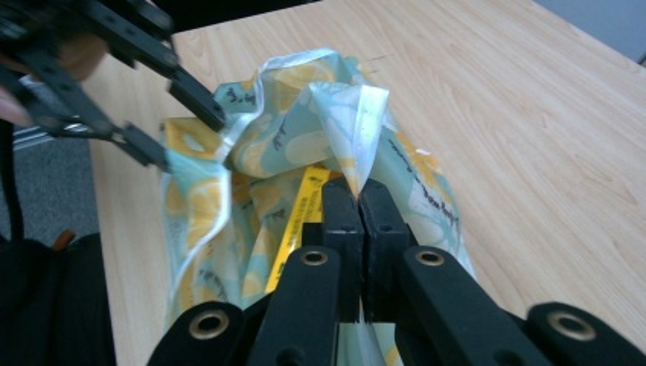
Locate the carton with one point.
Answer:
(305,206)

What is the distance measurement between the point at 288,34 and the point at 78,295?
1.165 ft

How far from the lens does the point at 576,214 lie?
0.27 metres

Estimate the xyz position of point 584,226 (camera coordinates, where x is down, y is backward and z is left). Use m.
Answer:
(0.036, -0.266, -0.212)

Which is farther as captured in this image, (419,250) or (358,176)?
(358,176)

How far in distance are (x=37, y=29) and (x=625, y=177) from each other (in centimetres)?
43.7

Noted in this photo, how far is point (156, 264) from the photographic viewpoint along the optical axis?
0.24m

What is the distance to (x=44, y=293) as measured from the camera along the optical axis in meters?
0.28

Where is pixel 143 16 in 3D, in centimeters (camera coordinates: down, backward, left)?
(-9.6, -19.0, 10.3)

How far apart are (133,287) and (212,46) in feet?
0.95

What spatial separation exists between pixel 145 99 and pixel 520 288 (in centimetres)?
37.3

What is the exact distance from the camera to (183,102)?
0.20 m

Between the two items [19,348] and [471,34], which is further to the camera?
[471,34]

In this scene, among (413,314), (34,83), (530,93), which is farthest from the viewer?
(530,93)

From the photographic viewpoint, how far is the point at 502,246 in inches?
10.01

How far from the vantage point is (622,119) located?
33.9cm

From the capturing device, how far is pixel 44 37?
161 mm

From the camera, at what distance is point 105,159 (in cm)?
29.1
